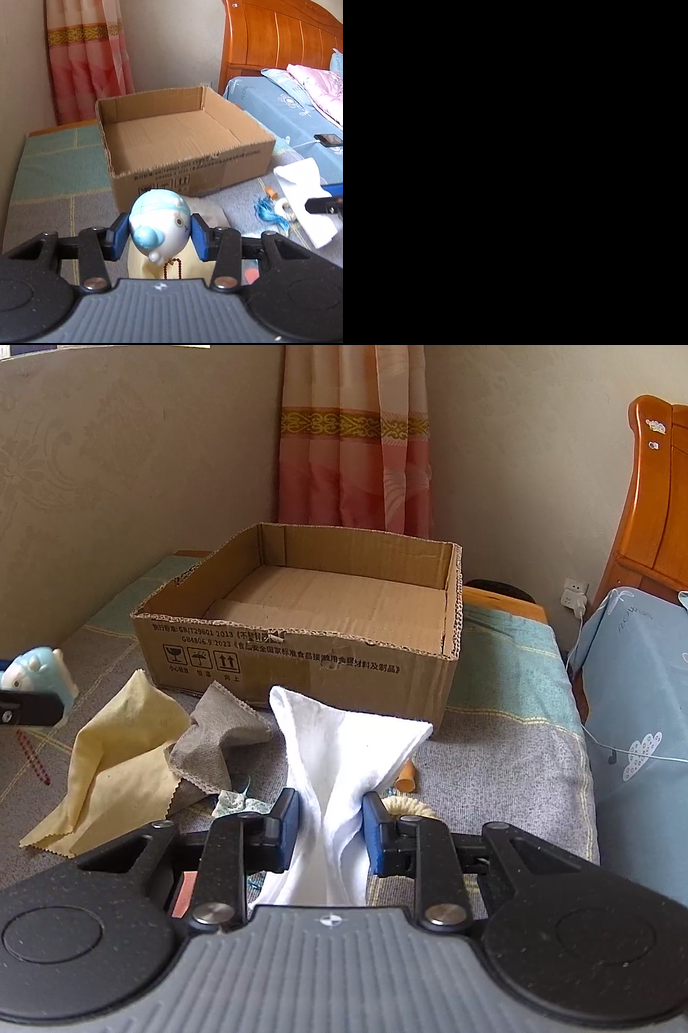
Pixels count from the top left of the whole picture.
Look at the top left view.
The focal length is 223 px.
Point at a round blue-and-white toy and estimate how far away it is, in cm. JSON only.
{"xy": [161, 226], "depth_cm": 12.4}
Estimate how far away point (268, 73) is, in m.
1.131
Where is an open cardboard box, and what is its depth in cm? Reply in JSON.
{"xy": [192, 161], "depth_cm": 27.1}
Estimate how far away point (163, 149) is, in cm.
39.0
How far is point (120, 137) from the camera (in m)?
0.420
